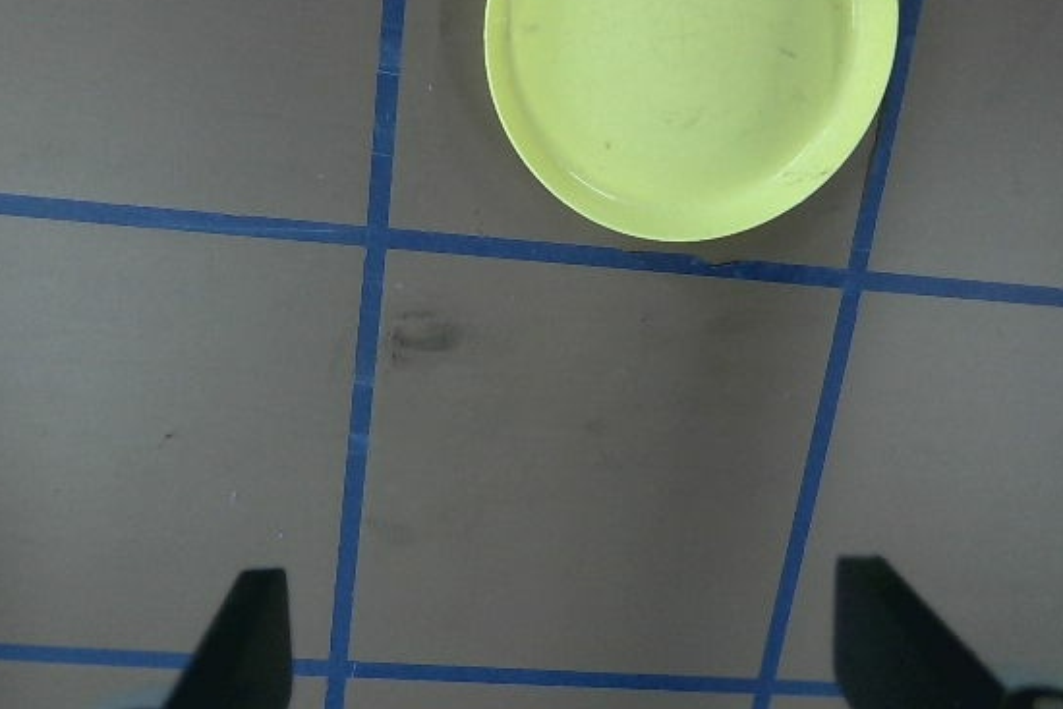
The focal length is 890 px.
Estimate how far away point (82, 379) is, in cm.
42.9
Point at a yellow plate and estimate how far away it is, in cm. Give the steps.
Position in the image: (690, 18)
Edges: (486, 24), (895, 24)
Size in the image = 895 - 486 = 409 px
Physical size ≈ 18.4 cm
Depth = focal length * physical size / size in the image = 890 * 18.4 / 409 = 40.0 cm
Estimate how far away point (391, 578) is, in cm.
46.7
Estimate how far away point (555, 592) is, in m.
0.476
